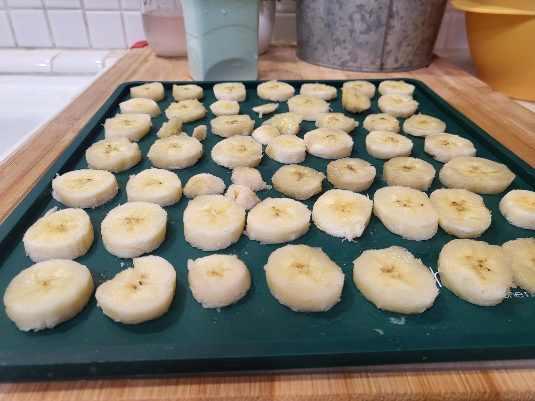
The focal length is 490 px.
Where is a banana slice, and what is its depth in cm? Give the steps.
Position in the image: (47, 294)
Edges: (6, 312), (90, 274)
Apparent span = √((90 − 6)² + (312 − 274)²) = 92 px
True span ≈ 3.4 cm
Distance = focal length × true span ÷ apparent span = 490 × 3.4 ÷ 92 = 18.1 cm
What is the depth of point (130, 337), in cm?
17.6
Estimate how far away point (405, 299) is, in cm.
18.5
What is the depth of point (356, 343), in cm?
16.9
